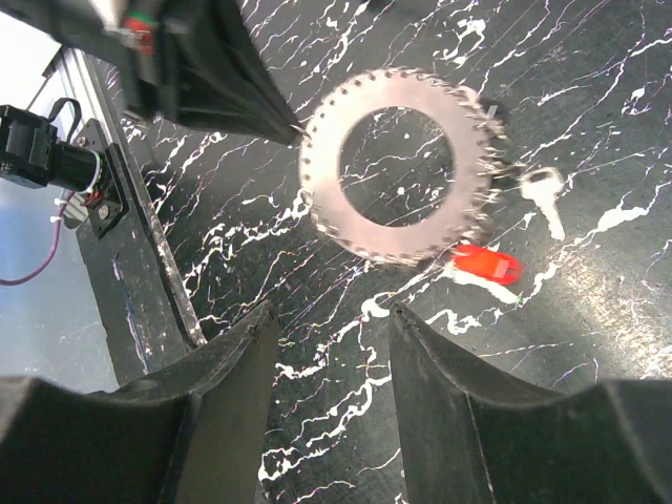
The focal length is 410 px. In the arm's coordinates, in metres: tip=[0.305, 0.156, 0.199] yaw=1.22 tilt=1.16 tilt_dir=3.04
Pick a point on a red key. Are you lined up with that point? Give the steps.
Red key: pixel (496, 267)
Spot straight below the gripper: (457, 332)
Gap right in the image ≈ 0.033 m
Gap up in the image ≈ 0.045 m
Image right, in the arm's axes = (cos(yaw), sin(yaw)) = (cos(1.22), sin(1.22)) = (0.344, 0.939)
Image up, in the arm's axes = (-sin(yaw), cos(yaw)) = (-0.939, 0.344)
Move = gap right · image right + gap up · image up = 0.033 · (0.344, 0.939) + 0.045 · (-0.939, 0.344) = (-0.031, 0.046) m
New position = tip + move = (0.305, 0.156) + (-0.031, 0.046) = (0.274, 0.202) m
Distance to move = √((-0.031)² + 0.046²) = 0.055 m
Lined up (within 0.02 m)? 0.055 ≥ 0.02, so no
